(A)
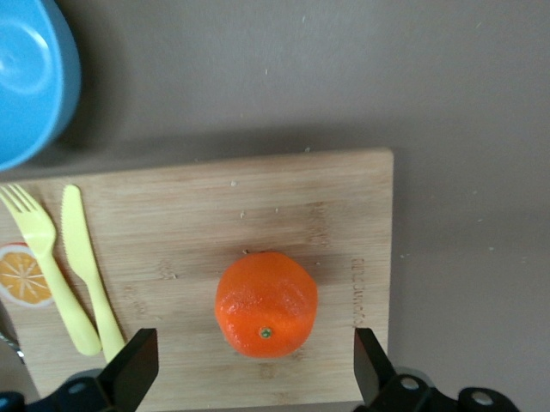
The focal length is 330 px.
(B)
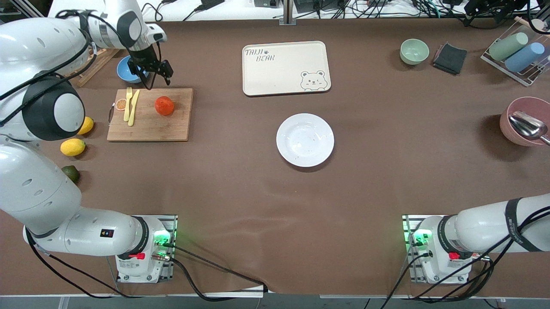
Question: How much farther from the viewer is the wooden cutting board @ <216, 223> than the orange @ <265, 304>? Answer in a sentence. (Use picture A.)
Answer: It's 3.8 centimetres deeper.

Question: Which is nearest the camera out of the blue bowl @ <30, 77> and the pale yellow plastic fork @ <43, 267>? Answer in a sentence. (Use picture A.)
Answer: The blue bowl is nearer.

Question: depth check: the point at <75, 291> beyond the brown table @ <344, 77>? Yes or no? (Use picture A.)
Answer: Yes.

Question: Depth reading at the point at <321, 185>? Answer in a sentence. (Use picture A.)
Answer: The camera is 24.2 centimetres from the point at <321, 185>.

